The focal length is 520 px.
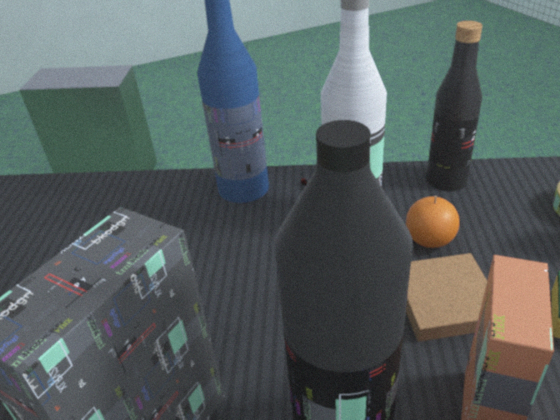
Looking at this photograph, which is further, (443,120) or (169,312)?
(443,120)

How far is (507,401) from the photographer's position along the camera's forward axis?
385 mm

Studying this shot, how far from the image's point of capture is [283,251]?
0.320m

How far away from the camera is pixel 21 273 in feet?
2.229

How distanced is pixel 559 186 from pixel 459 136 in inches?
5.94

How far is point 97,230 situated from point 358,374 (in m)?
0.212

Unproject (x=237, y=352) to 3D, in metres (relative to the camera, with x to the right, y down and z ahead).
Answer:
(-0.045, 0.150, 0.556)

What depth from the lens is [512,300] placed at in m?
0.376

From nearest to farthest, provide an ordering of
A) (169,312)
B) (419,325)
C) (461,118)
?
(169,312), (419,325), (461,118)

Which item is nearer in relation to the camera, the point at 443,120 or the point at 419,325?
the point at 419,325

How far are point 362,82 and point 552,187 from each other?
364 mm

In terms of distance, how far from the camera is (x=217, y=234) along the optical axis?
0.711 m

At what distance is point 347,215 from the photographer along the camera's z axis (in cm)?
29.1

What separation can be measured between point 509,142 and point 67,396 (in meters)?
2.641

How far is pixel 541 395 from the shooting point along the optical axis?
48.6 cm

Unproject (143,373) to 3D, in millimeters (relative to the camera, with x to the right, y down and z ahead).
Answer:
(-99, 120, 390)

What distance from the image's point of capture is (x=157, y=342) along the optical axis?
394mm
